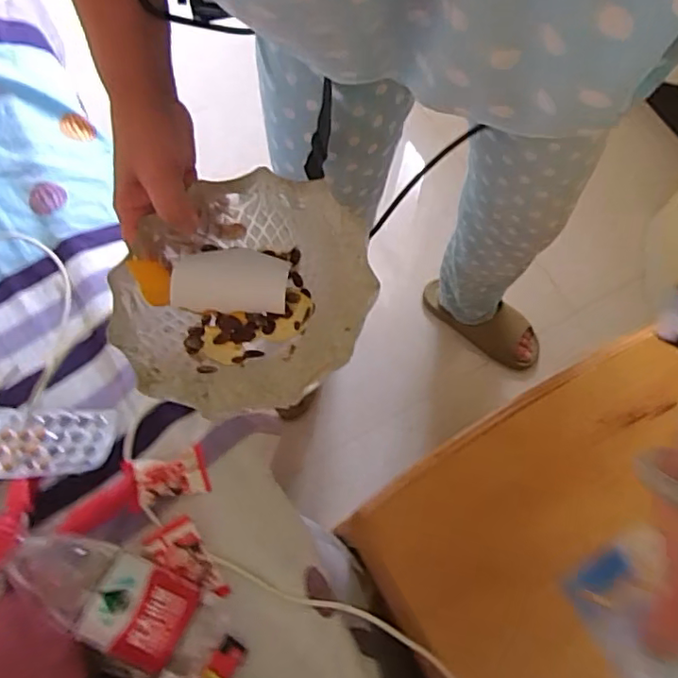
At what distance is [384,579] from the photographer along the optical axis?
49.6 centimetres

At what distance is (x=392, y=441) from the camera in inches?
40.30

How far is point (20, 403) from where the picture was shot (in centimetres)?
49.2

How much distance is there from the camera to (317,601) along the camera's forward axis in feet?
1.457

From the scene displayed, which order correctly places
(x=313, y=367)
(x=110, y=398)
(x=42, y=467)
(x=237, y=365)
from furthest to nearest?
(x=110, y=398) → (x=42, y=467) → (x=237, y=365) → (x=313, y=367)

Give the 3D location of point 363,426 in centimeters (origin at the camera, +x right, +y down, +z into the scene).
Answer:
(4.3, 15.5, 102.5)

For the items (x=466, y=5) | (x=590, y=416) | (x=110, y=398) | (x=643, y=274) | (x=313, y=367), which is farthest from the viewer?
(x=643, y=274)

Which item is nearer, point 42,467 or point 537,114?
point 537,114

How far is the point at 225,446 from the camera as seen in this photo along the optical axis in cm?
49.0

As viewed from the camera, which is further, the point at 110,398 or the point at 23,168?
the point at 23,168

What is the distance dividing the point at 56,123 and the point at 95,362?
0.960ft

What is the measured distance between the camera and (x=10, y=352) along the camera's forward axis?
0.513m

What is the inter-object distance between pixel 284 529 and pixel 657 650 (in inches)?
11.14

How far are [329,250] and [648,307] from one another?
100.3 cm

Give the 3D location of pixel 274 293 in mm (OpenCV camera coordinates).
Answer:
(-43, -30, 381)

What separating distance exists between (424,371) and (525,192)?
510 mm

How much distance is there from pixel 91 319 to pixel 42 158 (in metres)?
0.197

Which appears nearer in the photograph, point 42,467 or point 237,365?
point 237,365

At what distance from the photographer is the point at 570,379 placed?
1.863 feet

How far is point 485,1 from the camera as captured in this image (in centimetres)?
21.0

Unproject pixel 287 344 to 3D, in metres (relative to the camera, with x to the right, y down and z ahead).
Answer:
(-0.035, 0.003, 0.388)

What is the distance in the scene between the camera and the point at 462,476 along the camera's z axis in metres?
0.526

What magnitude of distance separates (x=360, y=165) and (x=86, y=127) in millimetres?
309
